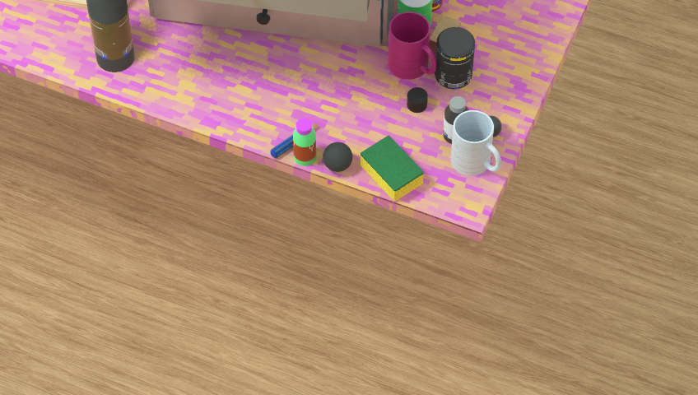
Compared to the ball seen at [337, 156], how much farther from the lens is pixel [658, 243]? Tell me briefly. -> Roughly 78 cm.
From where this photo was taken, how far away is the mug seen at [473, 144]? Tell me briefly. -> That's 361 cm.
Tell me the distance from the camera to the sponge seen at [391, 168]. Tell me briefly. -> That's 366 cm.
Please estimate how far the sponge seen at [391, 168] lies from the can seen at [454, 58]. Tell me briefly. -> Best guess: 25 cm.
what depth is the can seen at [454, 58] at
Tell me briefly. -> 372 cm, roughly.
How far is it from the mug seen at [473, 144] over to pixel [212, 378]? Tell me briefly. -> 96 cm or so.
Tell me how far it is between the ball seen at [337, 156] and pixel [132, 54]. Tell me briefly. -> Somewhere around 49 cm.
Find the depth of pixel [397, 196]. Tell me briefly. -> Roughly 365 cm.
